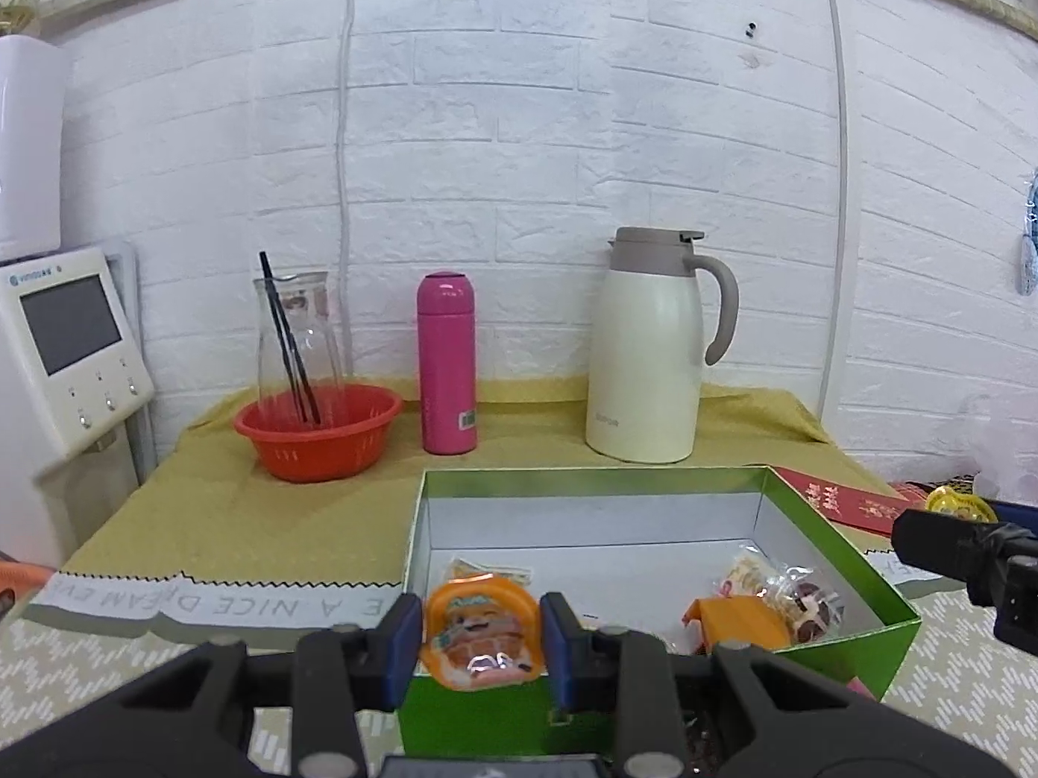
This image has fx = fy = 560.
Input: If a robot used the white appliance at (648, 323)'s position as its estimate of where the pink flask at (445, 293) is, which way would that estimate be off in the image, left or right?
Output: right
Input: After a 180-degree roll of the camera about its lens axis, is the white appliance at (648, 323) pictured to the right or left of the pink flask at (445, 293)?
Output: left
